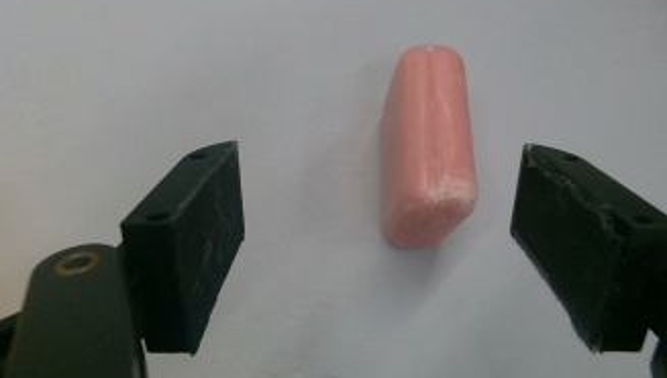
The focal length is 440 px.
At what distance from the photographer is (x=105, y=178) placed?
210 millimetres

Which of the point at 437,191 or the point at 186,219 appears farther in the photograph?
the point at 437,191

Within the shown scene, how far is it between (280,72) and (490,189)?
0.13m

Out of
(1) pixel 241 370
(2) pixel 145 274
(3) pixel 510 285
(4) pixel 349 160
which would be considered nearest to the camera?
(2) pixel 145 274

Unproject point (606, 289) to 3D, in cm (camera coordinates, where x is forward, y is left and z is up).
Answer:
(7.5, -4.8, -1.7)

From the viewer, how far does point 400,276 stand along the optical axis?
19.9cm

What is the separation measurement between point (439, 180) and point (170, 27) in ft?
0.59

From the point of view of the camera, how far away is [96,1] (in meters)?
0.25

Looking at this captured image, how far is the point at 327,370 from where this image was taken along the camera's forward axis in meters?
0.18

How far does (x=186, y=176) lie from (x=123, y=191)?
0.14 m

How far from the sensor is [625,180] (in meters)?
0.23

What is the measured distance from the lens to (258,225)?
0.673 ft

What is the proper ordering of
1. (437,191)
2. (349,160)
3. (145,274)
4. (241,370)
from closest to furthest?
(145,274) < (437,191) < (241,370) < (349,160)

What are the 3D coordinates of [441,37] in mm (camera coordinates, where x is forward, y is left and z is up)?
(255, -63, 88)

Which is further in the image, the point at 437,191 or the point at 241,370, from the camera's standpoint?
the point at 241,370

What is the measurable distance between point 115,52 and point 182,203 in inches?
7.79

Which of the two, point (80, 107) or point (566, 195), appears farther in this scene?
point (80, 107)

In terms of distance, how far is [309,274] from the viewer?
0.647 ft

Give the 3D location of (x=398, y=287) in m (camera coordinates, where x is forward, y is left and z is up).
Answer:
(0.197, -0.029, -0.044)

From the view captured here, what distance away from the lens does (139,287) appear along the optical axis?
0.256 ft

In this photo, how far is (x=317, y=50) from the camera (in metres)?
0.25

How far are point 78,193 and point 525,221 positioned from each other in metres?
0.19
